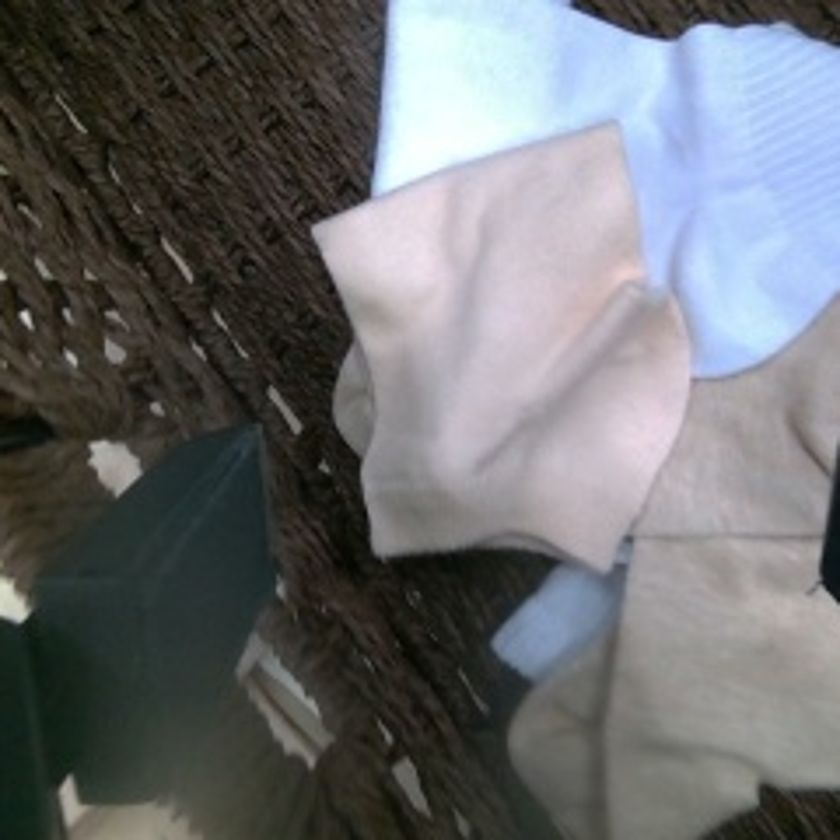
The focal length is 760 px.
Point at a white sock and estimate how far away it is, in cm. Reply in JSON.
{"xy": [820, 173], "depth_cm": 18.3}
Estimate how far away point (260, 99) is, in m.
0.216
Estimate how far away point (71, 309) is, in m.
0.160
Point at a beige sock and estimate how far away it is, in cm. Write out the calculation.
Pixel: (519, 365)
Endpoints: (449, 173), (565, 555)
Size in the image = sqrt((565 - 449)**2 + (555 - 173)**2) = 399 px
Physical size ~ 9.9 cm
Distance from the camera = focal length * physical size / size in the image = 760 * 9.9 / 399 = 18.9 cm
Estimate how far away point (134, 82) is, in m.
0.215
